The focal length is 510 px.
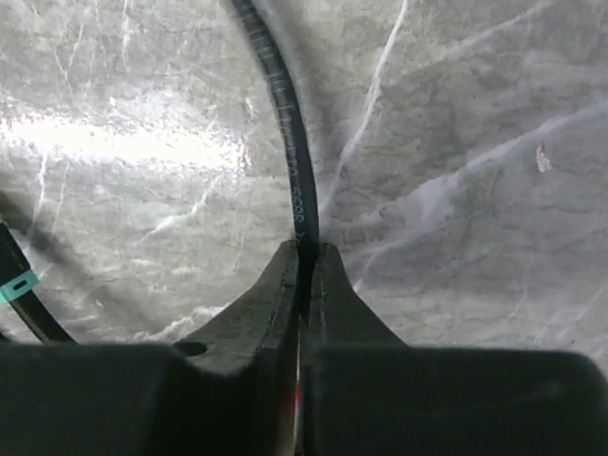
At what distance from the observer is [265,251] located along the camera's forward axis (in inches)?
6.07

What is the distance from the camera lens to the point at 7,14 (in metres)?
0.126

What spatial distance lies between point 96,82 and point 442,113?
90 mm

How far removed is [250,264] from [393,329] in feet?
0.164

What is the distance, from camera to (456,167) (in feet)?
0.441

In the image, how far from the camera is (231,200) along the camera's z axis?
14.6 cm

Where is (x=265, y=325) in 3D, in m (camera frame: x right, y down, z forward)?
(-0.006, 0.016, 0.088)

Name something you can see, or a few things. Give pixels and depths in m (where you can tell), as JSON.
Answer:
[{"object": "grey marble table", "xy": [525, 80], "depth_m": 0.121}, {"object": "black cable", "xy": [279, 92]}]

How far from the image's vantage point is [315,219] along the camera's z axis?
0.141m

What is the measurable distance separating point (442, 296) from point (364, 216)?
3.6 centimetres

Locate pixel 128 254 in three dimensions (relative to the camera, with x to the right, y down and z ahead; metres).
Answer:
(-0.053, 0.008, 0.160)

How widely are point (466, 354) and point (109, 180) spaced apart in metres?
0.133

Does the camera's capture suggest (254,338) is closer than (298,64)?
Yes

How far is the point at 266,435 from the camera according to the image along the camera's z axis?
0.067 metres

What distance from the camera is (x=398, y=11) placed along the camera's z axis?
116 mm

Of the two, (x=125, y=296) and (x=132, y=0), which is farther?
(x=125, y=296)

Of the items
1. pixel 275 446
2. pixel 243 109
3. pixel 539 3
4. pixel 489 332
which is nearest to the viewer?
pixel 275 446

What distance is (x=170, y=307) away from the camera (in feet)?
0.552
